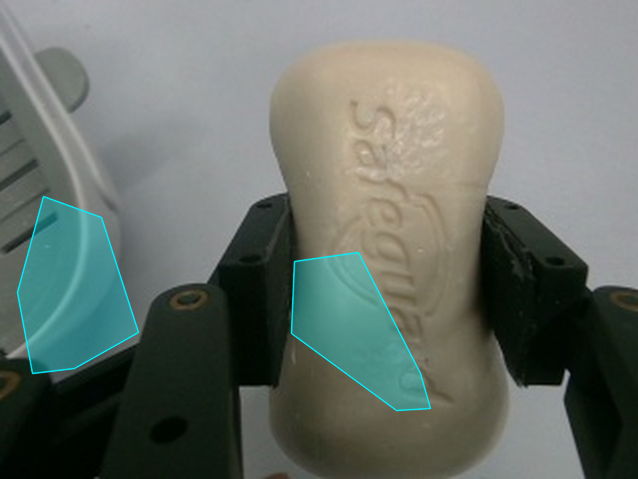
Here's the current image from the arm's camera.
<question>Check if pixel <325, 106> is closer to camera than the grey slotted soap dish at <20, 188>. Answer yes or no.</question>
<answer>Yes.</answer>
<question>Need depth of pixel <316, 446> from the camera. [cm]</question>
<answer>7.8 centimeters.</answer>
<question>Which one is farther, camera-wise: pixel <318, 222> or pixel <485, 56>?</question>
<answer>Pixel <485, 56>.</answer>
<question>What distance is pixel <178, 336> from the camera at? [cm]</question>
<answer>6.2 centimeters.</answer>
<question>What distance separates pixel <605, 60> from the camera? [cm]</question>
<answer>19.5 centimeters.</answer>
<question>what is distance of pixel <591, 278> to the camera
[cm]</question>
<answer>17.8 centimeters.</answer>
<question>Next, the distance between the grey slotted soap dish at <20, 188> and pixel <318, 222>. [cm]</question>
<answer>9.8 centimeters.</answer>
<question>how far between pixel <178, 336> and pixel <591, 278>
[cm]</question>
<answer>18.0 centimeters.</answer>
